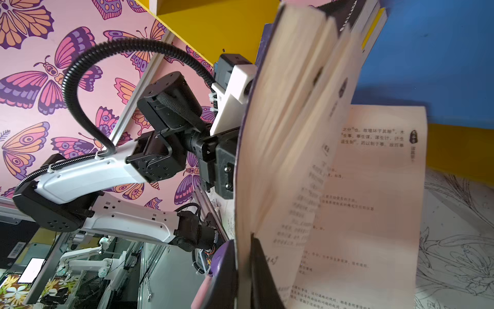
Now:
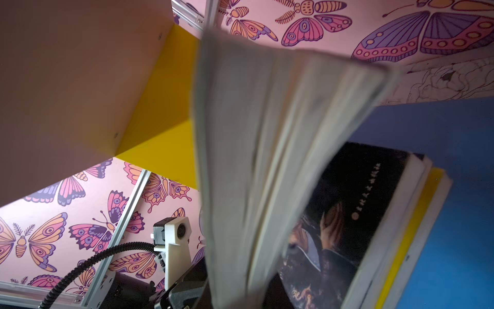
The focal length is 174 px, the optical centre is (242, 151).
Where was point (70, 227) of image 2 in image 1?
[52, 139]
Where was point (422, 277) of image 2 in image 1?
[368, 60]
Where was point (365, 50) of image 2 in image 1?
out of view
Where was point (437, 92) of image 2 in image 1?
hidden
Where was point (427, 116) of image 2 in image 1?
out of view
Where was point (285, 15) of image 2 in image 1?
out of view
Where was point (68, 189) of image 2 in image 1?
[49, 98]
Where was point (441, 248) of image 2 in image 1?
[378, 45]
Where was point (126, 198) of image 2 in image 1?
[115, 117]
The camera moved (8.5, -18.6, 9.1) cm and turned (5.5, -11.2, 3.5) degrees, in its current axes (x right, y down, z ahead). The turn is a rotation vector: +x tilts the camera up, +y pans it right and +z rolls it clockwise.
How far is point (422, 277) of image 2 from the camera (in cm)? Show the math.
Same point in image 1: (368, 60)
Lens distortion: small, but non-square pixels can throw off triangulation
Estimated depth ≈ 11.9 cm
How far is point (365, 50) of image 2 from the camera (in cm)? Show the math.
Same point in image 1: out of view, so can't triangulate
Estimated depth ≈ 38.9 cm
